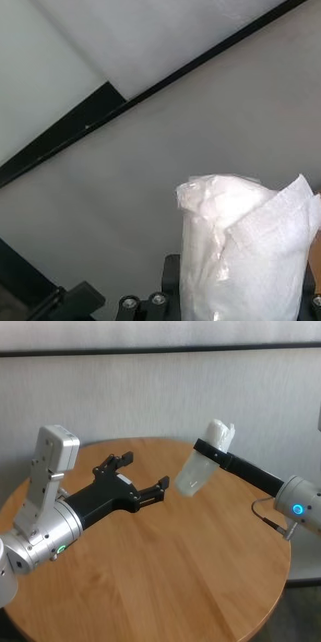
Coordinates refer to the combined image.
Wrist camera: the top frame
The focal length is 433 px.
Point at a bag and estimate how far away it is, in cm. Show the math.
Position in the image: (246, 260)
Opposite edges: (181, 265), (307, 260)
Apparent size = √((307 - 181)² + (265 - 260)²) = 126 px
Physical size ≈ 4.1 cm
Depth = focal length × physical size / apparent size = 433 × 4.1 / 126 = 14.1 cm
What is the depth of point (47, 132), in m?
0.989
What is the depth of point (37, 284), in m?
2.241
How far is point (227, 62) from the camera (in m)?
0.577
